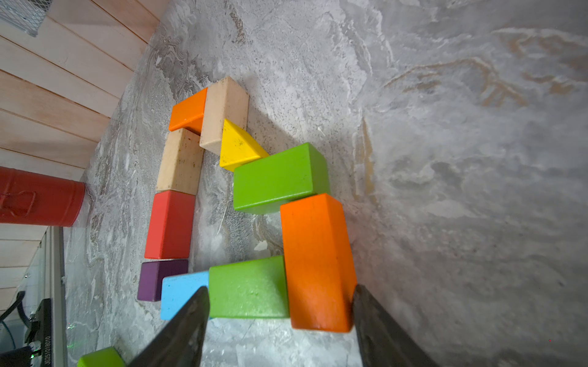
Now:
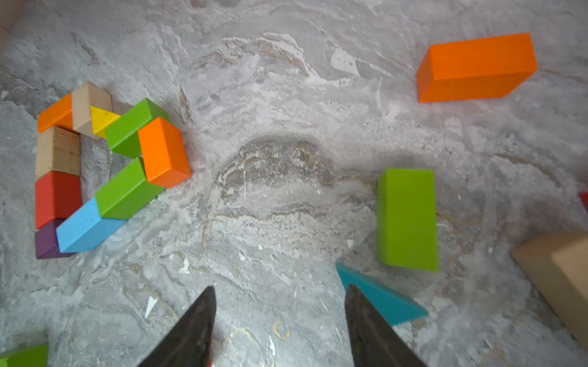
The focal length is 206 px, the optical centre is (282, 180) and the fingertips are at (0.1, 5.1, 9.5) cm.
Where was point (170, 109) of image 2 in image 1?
[334, 156]
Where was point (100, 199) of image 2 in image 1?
[212, 283]
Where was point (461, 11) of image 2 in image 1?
out of view
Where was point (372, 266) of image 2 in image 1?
out of view
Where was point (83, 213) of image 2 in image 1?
[189, 280]
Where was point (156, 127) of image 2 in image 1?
[318, 216]
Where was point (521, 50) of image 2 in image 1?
out of view
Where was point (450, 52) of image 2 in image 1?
out of view
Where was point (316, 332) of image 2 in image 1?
out of view
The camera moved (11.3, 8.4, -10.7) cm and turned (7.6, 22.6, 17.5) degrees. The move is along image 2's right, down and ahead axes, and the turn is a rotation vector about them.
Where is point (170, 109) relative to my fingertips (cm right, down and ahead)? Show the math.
Match in image 1: (334, 156)
Lens distortion: small
Without the rotation = (334, 156) rotated by (-7.6, -22.6, -17.5) degrees = (247, 182)
Shift in x = 247 - 170 = 77 px
Pixels from centre = 247 - 282 = -35 px
Depth = (focal length * move right - pixels from centre * move ahead) / shift = (206 * 11.3 - (-35) * (-10.7)) / 77 = (2327.8 - 374.5) / 77 = 1953.3 / 77 = 25.4 cm
Right of the camera ≈ -13.7 cm
Down from the camera ≈ -8.3 cm
Offset = (right, down, depth) - fingertips = (-13.7, -8.3, 25.4) - (0.1, 5.1, 9.5) = (-13.8, -13.4, 15.9) cm
Would closing now pinch that exact spot? no
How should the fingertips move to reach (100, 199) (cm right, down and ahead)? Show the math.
Match in image 1: (212, 283)
Lens distortion: small
Without the rotation = (212, 283) rotated by (-7.6, -22.6, -17.5) degrees = (145, 387)
Shift in y = 387 - 199 = 188 px
Pixels from centre = 387 - 180 = 207 px
Depth = (focal length * move down - pixels from centre * move ahead) / shift = (206 * 8.4 - 207 * (-10.7)) / 188 = (1730.4 - (-2214.9)) / 188 = 3945.3 / 188 = 21.0 cm
Right of the camera = (x - centre x) * depth / focal length = (100 - 282) * 21.0 / 206 = -18.6 cm
Down from the camera = (y - centre y) * depth / focal length = (199 - 180) * 21.0 / 206 = 1.9 cm
Offset = (right, down, depth) - fingertips = (-18.6, 1.9, 21.0) - (0.1, 5.1, 9.5) = (-18.7, -3.2, 11.5) cm
Would closing now pinch that exact spot? no
